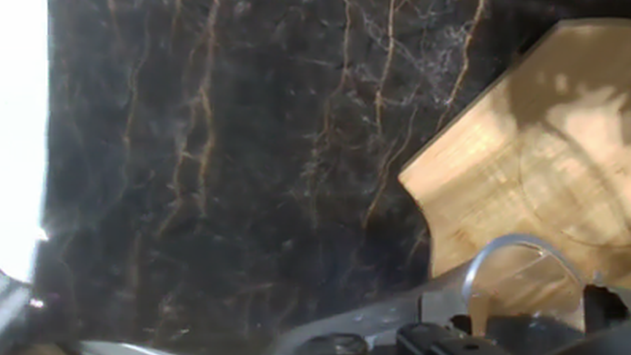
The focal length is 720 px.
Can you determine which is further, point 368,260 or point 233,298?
point 233,298

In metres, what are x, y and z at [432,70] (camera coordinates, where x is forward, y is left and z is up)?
(0.353, -0.058, 0.054)

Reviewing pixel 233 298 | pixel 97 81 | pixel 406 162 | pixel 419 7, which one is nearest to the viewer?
pixel 419 7

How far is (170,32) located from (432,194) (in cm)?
16.2

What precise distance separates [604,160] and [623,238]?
0.049 metres

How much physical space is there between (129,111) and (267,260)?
122mm

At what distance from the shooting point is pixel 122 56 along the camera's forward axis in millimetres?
402

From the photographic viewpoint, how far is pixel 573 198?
361 millimetres

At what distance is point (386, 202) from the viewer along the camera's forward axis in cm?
40.7

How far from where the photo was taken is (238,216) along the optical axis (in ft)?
1.455

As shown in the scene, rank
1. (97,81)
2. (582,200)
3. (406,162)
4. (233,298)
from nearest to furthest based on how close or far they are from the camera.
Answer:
(582,200)
(406,162)
(97,81)
(233,298)

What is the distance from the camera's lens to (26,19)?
0.407 metres

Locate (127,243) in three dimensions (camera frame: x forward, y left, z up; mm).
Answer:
(481, 119, -42)

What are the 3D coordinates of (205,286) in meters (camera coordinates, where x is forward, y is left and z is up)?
(0.485, 0.071, -0.071)

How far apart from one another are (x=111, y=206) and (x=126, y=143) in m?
0.053

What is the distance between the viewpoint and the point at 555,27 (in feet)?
1.053

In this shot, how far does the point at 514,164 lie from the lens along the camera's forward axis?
360 millimetres

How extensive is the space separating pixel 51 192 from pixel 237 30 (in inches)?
7.12

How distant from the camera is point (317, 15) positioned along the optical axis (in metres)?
0.355

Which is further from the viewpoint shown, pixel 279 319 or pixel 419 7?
pixel 279 319

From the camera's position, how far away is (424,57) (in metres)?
0.351

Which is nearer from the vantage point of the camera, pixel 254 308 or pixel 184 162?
pixel 184 162

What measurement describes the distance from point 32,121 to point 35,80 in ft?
0.097
